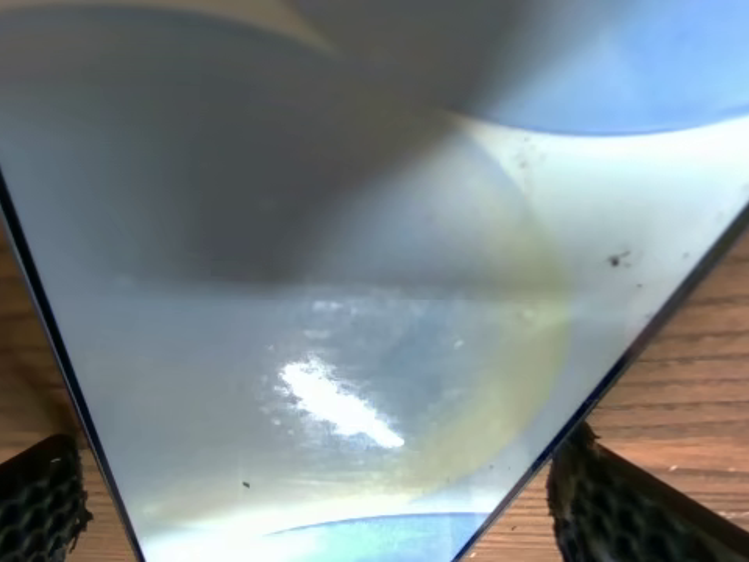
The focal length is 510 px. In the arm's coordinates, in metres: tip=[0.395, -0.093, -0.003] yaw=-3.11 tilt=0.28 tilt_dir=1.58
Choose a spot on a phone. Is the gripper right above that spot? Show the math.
Phone: pixel (373, 211)
Going straight down, the gripper lands at: (295, 461)
Gap right in the picture ≈ 0.008 m
Gap up in the picture ≈ 0.058 m
Picture right, in the arm's axes = (cos(yaw), sin(yaw)) = (cos(-3.11), sin(-3.11)) = (-1.000, -0.032)
Picture up, in the arm's axes = (-sin(yaw), cos(yaw)) = (0.032, -1.000)
Move = gap right · picture right + gap up · picture up = 0.008 · (-1.000, -0.032) + 0.058 · (0.032, -1.000) = (-0.006, -0.058) m
New position = tip + move = (0.395, -0.093) + (-0.006, -0.058) = (0.389, -0.151) m
Length of the move = √((-0.006)² + (-0.058)²) = 0.058 m
Lined up (within 0.02 m)? 0.058 ≥ 0.02, so no
